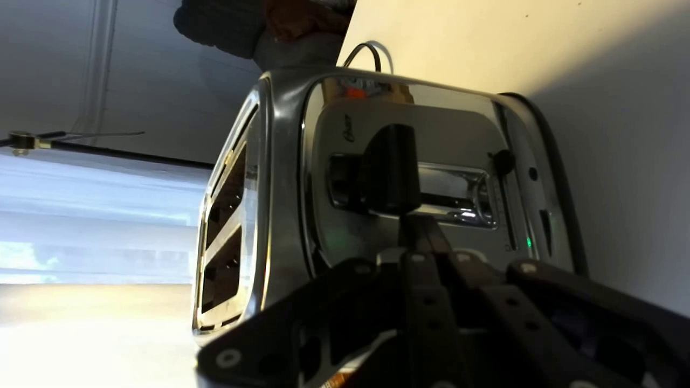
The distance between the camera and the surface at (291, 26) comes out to 1.3 m.
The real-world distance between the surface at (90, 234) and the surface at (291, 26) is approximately 0.9 m.
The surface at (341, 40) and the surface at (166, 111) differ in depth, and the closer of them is the surface at (341, 40).
